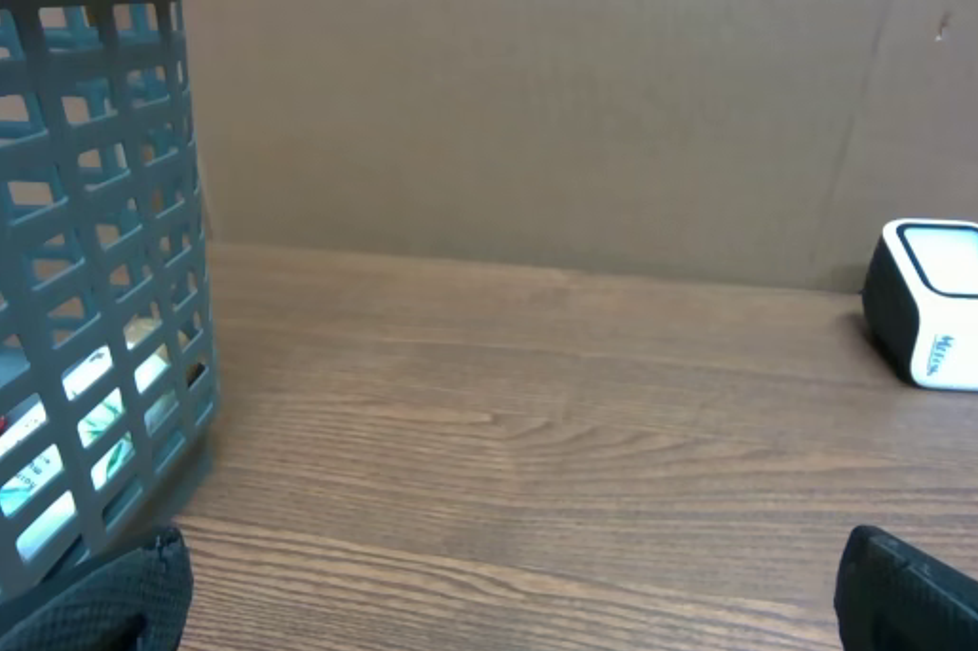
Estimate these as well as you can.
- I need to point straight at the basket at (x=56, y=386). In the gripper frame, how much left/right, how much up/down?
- 156 mm left and 35 mm down
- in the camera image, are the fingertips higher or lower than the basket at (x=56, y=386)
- lower
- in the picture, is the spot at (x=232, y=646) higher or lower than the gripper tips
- lower
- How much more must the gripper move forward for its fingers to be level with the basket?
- 114 mm
